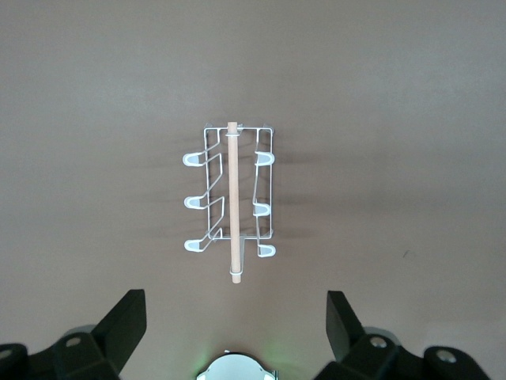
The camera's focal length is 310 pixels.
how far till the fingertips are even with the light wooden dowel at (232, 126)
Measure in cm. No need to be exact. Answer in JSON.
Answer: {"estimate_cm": 28}
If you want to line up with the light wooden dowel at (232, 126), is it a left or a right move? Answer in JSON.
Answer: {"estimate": "left"}
